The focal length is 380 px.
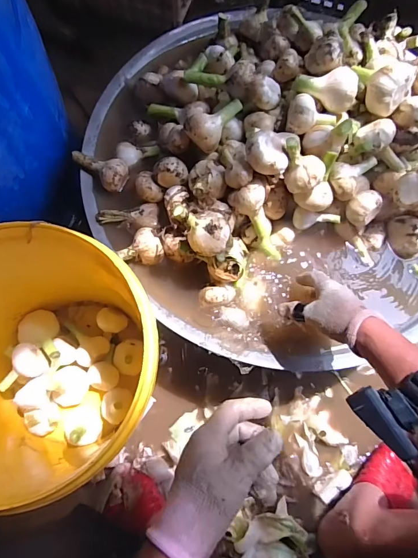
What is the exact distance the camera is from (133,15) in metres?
0.942

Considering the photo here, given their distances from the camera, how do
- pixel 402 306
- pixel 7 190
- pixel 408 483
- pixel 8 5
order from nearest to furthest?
1. pixel 8 5
2. pixel 7 190
3. pixel 402 306
4. pixel 408 483

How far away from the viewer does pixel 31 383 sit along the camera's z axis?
61.4 centimetres

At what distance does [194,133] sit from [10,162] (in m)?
0.254

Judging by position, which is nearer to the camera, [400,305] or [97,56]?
[400,305]

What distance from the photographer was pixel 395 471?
0.644 metres

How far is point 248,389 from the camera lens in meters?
0.692

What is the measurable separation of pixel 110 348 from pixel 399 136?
0.580 m

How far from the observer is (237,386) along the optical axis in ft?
2.274

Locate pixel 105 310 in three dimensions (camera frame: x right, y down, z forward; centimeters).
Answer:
(-19.3, 5.7, 69.5)

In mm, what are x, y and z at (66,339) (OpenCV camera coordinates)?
(-259, 108, 681)

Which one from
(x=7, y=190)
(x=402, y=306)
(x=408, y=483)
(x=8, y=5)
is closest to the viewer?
(x=8, y=5)

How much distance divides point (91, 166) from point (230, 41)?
35.6 centimetres

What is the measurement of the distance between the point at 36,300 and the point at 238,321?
34.6cm

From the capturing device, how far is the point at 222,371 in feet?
2.310

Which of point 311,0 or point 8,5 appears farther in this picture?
point 311,0

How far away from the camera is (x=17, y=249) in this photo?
19.10 inches

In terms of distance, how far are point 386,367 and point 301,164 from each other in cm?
27.2

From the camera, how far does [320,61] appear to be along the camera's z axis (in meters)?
0.559

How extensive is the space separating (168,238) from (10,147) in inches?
9.55

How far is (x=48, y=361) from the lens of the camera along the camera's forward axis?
0.662 m

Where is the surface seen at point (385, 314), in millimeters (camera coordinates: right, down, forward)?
(267, 52, 583)
